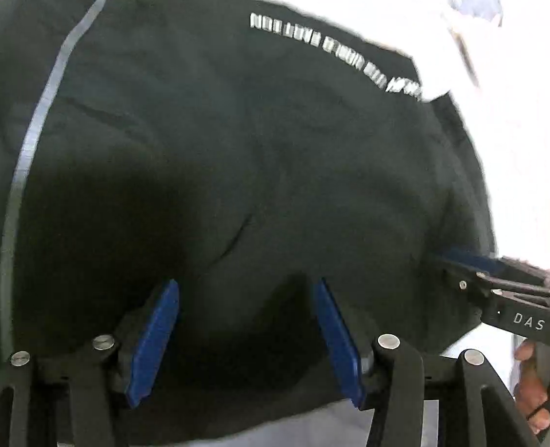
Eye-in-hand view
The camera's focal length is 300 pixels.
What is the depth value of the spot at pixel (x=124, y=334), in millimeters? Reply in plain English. From the lens, the spot at pixel (x=124, y=334) is about 75 millimeters away.
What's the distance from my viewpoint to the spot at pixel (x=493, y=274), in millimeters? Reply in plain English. The spot at pixel (x=493, y=274) has a depth from the camera of 170 millimeters.
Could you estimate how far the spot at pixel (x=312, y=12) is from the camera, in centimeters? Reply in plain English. The spot at pixel (x=312, y=12) appears at a camera distance of 33.3 centimeters.
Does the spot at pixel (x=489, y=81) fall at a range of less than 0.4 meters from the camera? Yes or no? No.
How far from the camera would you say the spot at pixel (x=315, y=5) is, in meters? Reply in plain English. In this image, the depth of the spot at pixel (x=315, y=5) is roughly 0.343 meters.
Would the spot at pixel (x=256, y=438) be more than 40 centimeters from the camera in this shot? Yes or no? No.
